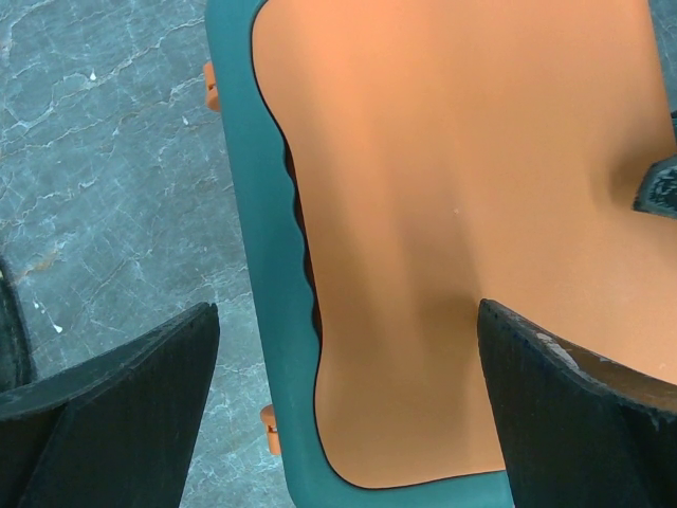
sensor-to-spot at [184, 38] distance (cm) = 32.9
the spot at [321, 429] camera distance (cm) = 15.8
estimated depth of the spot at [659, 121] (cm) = 14.3
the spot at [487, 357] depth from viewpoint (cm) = 13.6
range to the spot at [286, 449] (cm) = 16.1
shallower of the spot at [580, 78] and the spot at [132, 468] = spot at [132, 468]
